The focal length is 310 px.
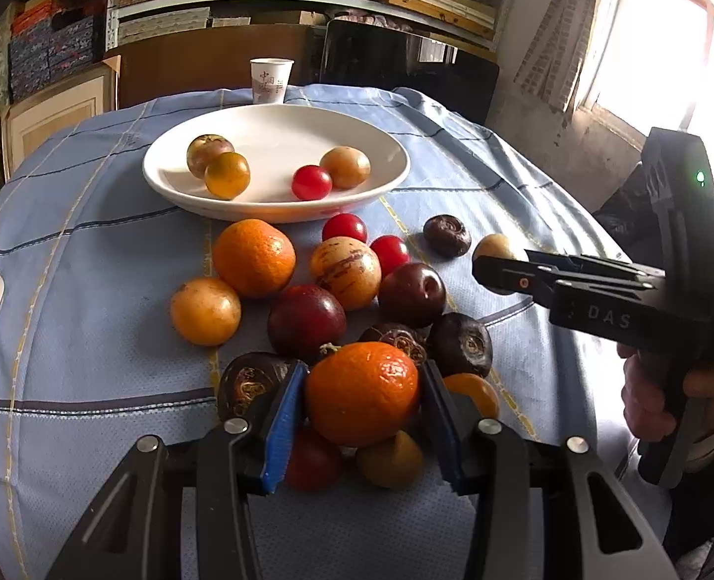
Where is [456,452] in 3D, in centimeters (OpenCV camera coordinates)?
(2.5, 4.1, 6.7)

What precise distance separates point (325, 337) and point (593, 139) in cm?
159.5

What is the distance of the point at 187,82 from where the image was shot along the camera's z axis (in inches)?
34.35

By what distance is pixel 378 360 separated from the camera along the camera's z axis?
0.351 feet

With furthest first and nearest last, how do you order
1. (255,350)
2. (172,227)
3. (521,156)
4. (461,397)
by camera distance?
(521,156)
(172,227)
(255,350)
(461,397)

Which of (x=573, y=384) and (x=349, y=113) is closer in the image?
(x=573, y=384)

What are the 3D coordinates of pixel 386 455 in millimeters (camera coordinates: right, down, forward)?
(12, 66, 108)

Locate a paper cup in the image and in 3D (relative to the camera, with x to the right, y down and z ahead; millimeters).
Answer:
(269, 79), at (-140, -337, 390)

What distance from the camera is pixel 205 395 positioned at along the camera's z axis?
0.433 ft

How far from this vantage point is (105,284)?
15.8cm

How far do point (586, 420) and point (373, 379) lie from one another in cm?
15.8

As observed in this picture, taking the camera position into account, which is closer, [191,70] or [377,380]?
[377,380]

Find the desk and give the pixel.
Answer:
(93, 263)

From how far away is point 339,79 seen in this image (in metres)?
1.060

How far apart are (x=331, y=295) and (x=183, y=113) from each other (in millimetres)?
468

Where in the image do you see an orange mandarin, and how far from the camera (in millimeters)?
(362,394), 98 millimeters

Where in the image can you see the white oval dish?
[396,164]

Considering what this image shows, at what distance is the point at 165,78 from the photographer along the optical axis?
81.0 cm

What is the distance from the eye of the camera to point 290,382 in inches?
3.92

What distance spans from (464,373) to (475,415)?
63 millimetres

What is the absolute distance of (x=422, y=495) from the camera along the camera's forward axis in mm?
115
